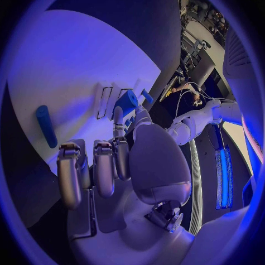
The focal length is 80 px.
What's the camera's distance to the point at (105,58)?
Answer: Around 7.4 cm.
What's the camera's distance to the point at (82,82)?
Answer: Around 7.3 cm.
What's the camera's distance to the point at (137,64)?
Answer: Around 13.1 cm.
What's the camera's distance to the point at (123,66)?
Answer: Around 10.7 cm.
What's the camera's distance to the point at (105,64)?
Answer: Around 8.1 cm.
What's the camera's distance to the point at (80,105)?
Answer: Around 9.2 cm.
